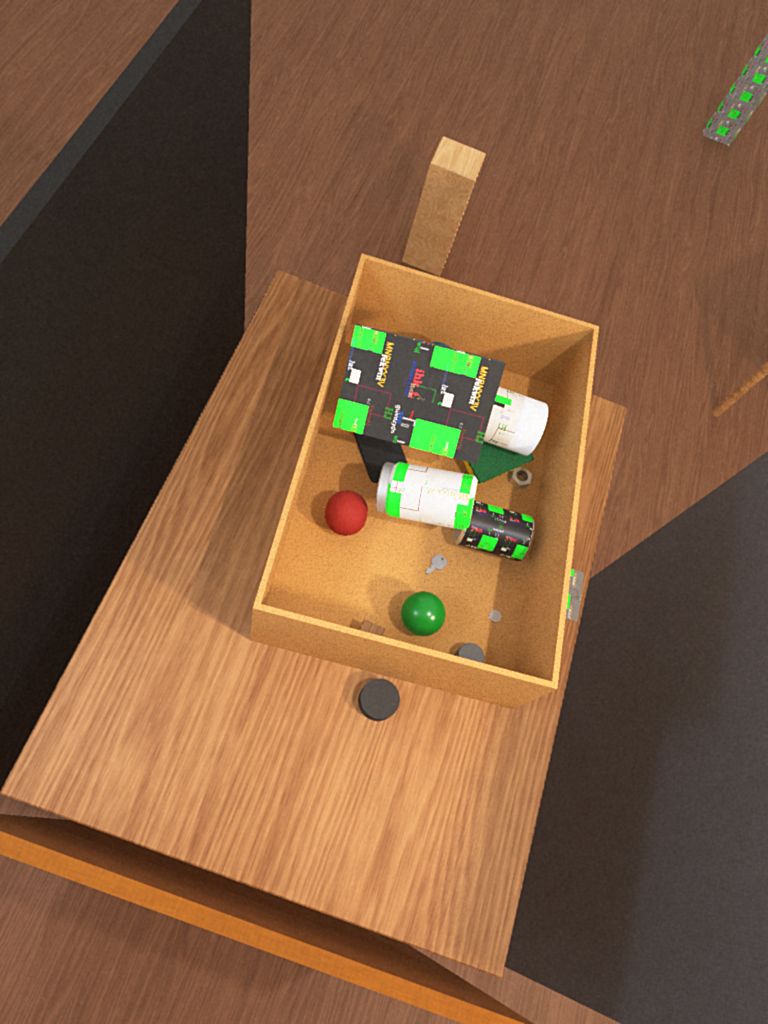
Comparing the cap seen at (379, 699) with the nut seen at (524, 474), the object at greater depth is the nut.
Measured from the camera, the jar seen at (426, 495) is 106.5 cm away.
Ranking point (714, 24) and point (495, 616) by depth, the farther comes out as point (714, 24).
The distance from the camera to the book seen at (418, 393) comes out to 108.7 cm.
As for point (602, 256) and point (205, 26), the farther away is point (602, 256).
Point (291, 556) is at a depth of 113.1 cm.
